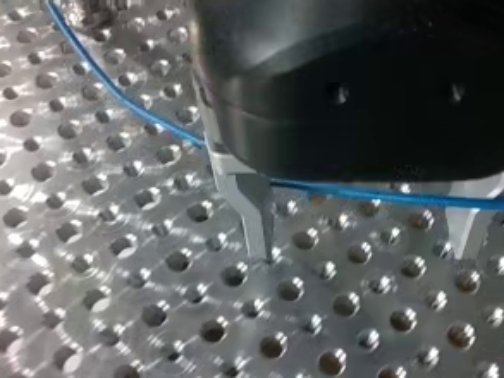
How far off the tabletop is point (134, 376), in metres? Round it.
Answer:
0.00 meters.
